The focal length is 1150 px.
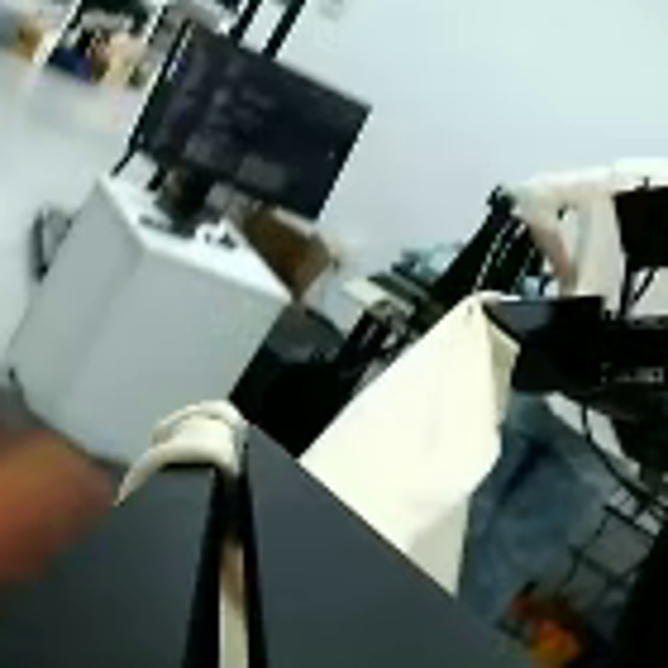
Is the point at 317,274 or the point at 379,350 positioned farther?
the point at 317,274

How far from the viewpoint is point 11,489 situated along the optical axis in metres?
1.27

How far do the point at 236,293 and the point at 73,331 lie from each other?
0.44 metres

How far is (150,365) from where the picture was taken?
2976 mm

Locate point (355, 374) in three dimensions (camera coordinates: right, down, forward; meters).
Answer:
(0.062, 0.119, 3.400)

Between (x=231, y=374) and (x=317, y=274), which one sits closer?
(x=231, y=374)

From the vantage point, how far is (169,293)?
9.532 ft

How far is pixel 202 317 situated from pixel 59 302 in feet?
1.41

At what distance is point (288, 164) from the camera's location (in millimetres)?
3190

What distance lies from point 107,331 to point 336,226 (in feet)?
11.07

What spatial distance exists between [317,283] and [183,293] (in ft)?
9.15

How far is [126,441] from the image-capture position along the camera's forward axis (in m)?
3.05

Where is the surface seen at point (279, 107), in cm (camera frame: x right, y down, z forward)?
(-14.6, -60.7, 305.0)

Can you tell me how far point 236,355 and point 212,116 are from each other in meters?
0.65

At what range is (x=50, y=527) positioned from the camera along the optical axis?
4.072 feet

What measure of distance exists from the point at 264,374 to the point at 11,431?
1.89m

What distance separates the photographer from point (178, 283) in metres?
2.90

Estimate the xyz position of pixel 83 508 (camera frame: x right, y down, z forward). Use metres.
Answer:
(-0.289, 0.202, 1.312)

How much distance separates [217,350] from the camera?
3069mm

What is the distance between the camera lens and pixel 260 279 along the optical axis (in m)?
3.10
